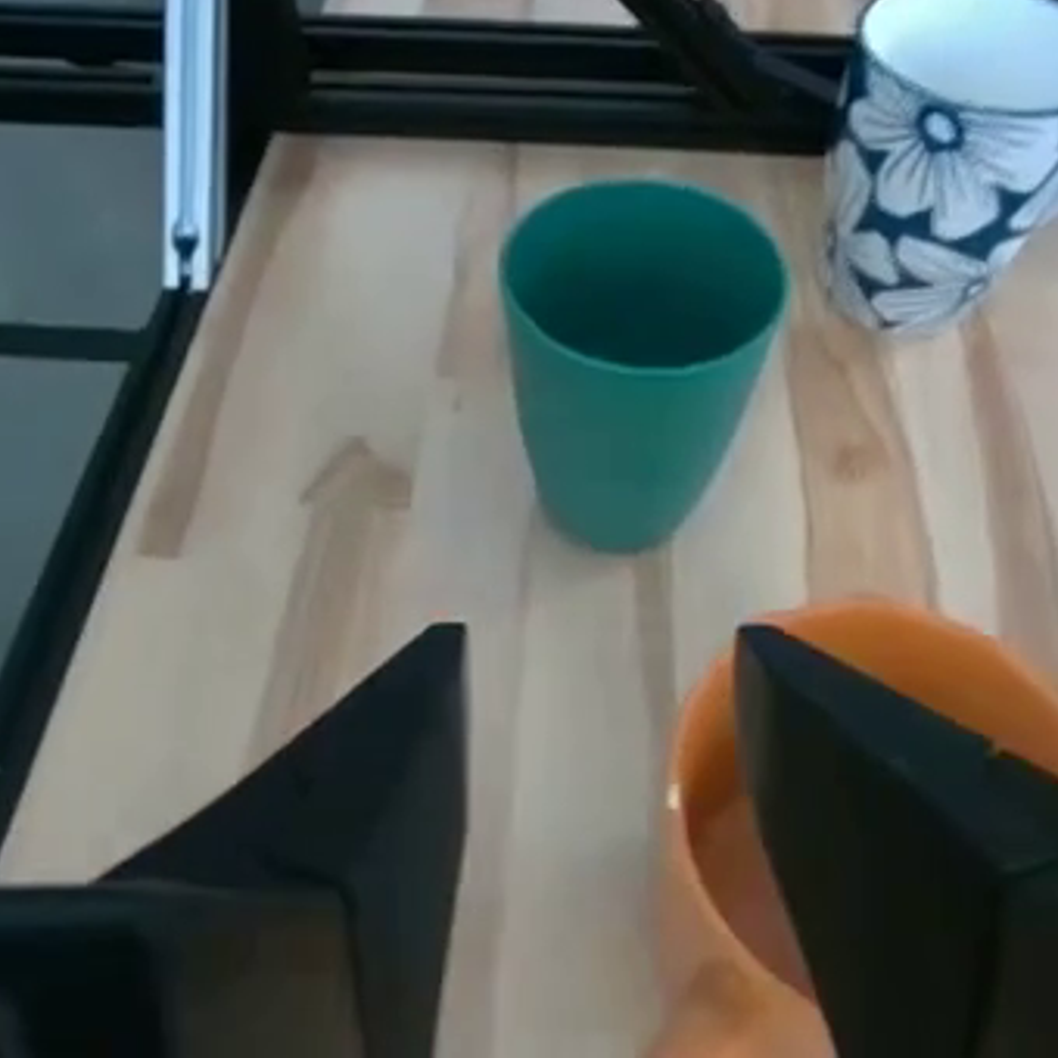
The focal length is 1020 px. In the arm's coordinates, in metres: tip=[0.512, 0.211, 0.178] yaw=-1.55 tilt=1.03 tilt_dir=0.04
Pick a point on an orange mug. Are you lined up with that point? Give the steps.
Orange mug: at (732, 969)
Spot straight below the gripper: (596, 1018)
Error right in the picture ~ 0.022 m
Error up in the picture ~ -0.008 m, ignoring height (the point only appears above the landing spot because of the viewpoint)
Picture right, in the arm's axes = (cos(yaw), sin(yaw)) = (cos(-1.55), sin(-1.55)) = (0.021, -1.000)
Picture up, in the arm's axes = (-sin(yaw), cos(yaw)) = (1.000, 0.021)
Move = error right * picture right + error up * picture up = 0.022 * (0.021, -1.000) + (-0.008) * (1.000, 0.021) = (-0.008, -0.022) m
New position = tip + move = (0.512, 0.211) + (-0.008, -0.022) = (0.504, 0.189) m
Length of the move = sqrt((-0.008)**2 + (-0.022)**2) = 0.023 m
Lined up (within 0.02 m)? 0.023 >= 0.02, so no
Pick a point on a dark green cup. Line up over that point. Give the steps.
Dark green cup: at (642, 266)
Spot straight below the gripper: (596, 1018)
Error right in the picture ~ 0.020 m
Error up in the picture ~ 0.191 m
Picture right, in the arm's axes = (cos(yaw), sin(yaw)) = (cos(-1.55), sin(-1.55)) = (0.021, -1.000)
Picture up, in the arm's axes = (-sin(yaw), cos(yaw)) = (1.000, 0.021)
Move = error right * picture right + error up * picture up = 0.020 * (0.021, -1.000) + 0.191 * (1.000, 0.021) = (0.191, -0.016) m
New position = tip + move = (0.512, 0.211) + (0.191, -0.016) = (0.703, 0.195) m
Length of the move = sqrt(0.191**2 + (-0.016)**2) = 0.192 m
Lined up already (within 0.02 m)? 0.192 >= 0.02, so no
